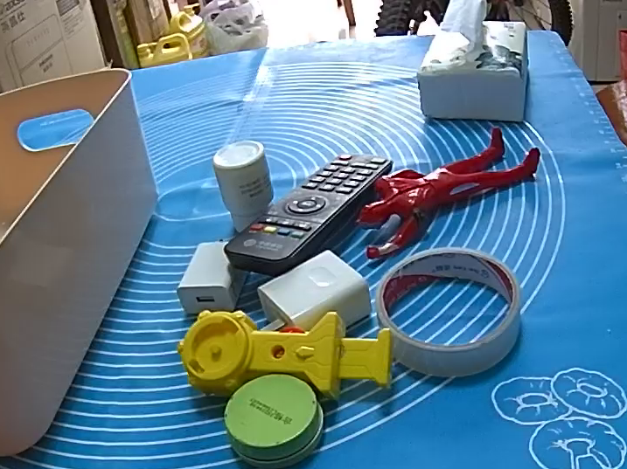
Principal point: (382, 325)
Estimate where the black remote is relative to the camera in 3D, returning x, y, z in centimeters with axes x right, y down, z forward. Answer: (-3.3, -6.8, 41.3)
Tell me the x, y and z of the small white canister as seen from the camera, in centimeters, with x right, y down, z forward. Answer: (-8.4, -10.4, 43.8)
